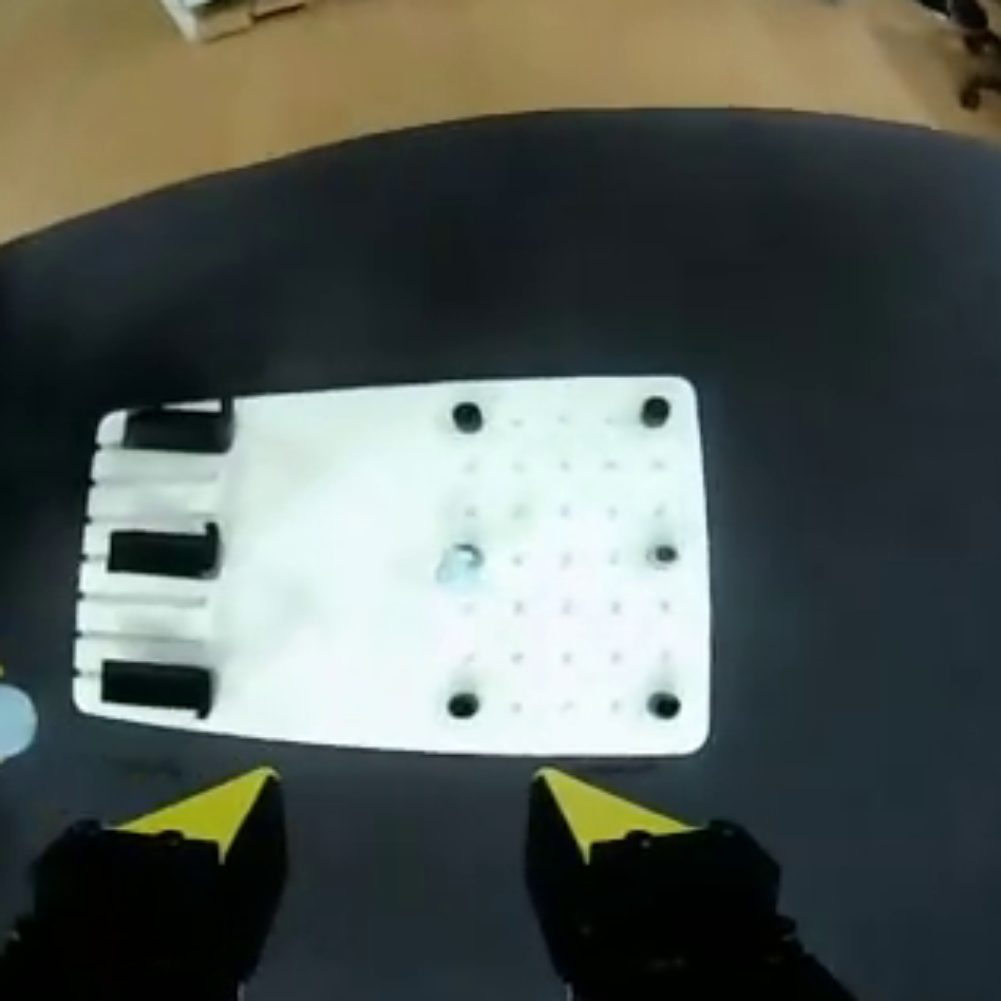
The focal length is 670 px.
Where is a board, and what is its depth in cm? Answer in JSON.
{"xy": [540, 660], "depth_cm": 26.5}
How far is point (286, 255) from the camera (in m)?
0.331
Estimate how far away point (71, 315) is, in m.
0.357
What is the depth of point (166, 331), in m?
0.337
